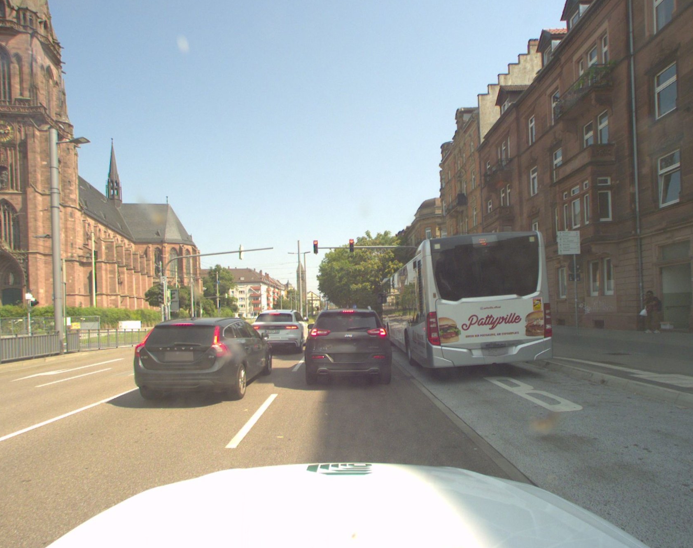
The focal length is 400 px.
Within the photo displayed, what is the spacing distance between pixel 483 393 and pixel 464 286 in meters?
2.15

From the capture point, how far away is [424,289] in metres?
8.27

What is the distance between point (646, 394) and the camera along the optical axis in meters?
6.18

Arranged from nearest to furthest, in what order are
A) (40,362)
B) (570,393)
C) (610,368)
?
(570,393) → (610,368) → (40,362)

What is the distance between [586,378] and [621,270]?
46.1ft

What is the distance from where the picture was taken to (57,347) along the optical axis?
14731mm

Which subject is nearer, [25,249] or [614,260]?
[614,260]

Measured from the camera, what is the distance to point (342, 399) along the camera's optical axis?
7.74m

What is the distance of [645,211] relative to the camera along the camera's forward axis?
18.1 m

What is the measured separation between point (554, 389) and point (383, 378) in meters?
3.19

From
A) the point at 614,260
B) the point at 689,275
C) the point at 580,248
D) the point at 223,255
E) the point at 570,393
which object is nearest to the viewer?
the point at 570,393

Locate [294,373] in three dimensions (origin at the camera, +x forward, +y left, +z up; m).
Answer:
(9.99, 1.33, -2.53)

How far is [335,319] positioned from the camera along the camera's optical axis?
26.2 feet

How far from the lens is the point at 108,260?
7017 cm

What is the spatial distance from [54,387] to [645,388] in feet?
38.6

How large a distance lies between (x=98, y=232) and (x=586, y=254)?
83724mm

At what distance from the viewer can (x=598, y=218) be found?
63.3 ft

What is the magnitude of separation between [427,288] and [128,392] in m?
6.36

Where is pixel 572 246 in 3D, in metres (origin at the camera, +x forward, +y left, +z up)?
(17.92, -9.84, 1.12)

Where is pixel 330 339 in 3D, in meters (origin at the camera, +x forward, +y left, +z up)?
(7.85, 0.32, -1.29)

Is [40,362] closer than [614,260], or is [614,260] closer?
[40,362]

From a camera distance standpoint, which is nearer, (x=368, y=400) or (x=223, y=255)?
(x=368, y=400)

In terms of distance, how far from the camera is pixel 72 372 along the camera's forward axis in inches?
461
